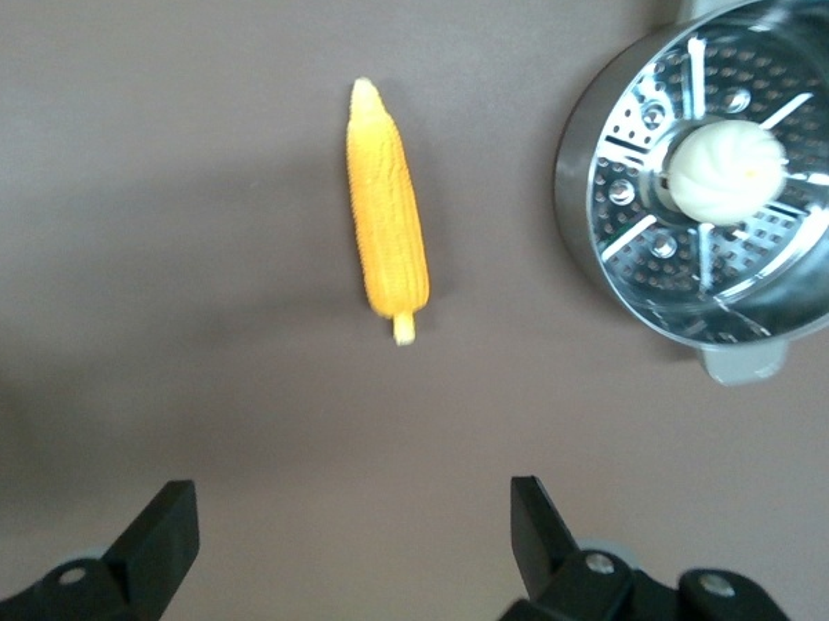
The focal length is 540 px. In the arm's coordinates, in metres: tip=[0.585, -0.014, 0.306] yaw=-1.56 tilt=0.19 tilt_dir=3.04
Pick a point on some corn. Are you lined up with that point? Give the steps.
Corn: pixel (382, 199)
Spot straight below the gripper: (380, 266)
Error right in the picture ≈ 0.003 m
Error up in the picture ≈ 0.052 m
Picture right, in the arm's axes = (cos(yaw), sin(yaw)) = (cos(-1.56), sin(-1.56)) = (0.011, -1.000)
Picture up, in the arm's axes = (-sin(yaw), cos(yaw)) = (1.000, 0.011)
Move = error right * picture right + error up * picture up = 0.003 * (0.011, -1.000) + 0.052 * (1.000, 0.011) = (0.052, -0.002) m
New position = tip + move = (0.585, -0.014) + (0.052, -0.002) = (0.637, -0.016) m
Distance to move = sqrt(0.052^2 + (-0.002)^2) = 0.052 m
Lined up (within 0.02 m)? 0.052 >= 0.02, so no
